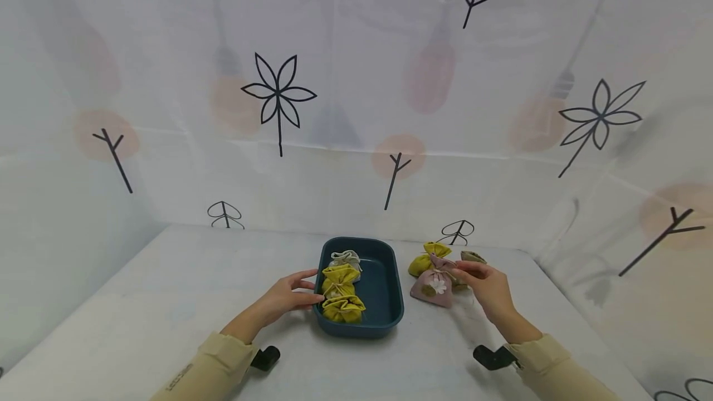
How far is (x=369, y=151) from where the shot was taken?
1.844 feet

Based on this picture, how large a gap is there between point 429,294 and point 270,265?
361 millimetres

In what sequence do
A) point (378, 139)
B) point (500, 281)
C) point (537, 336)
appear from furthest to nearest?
point (378, 139) → point (500, 281) → point (537, 336)

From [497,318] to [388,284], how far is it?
21.5 centimetres

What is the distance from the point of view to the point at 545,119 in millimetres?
519

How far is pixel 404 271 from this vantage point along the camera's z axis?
632 mm

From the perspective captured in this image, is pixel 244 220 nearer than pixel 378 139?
No

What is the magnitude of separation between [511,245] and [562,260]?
4.49 inches

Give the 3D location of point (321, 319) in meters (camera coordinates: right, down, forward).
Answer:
(-0.044, 0.227, 0.451)

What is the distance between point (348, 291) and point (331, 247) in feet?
0.413

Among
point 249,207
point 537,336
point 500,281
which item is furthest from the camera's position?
point 249,207

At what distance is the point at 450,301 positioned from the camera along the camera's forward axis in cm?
54.6

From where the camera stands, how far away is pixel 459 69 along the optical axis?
0.466 m

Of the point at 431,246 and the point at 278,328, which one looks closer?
the point at 278,328

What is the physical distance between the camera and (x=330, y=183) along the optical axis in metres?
0.624

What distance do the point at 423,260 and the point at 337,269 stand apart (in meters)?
0.222

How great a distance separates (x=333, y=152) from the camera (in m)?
0.570

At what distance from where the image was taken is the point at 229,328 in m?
0.383

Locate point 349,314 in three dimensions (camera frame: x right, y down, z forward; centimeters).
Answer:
(0.3, 21.4, 44.3)

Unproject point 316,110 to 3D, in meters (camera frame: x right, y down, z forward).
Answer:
(-0.061, -0.196, 0.517)

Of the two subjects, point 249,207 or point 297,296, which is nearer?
point 297,296

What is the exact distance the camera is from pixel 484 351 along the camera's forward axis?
0.404 m

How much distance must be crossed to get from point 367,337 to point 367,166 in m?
0.378
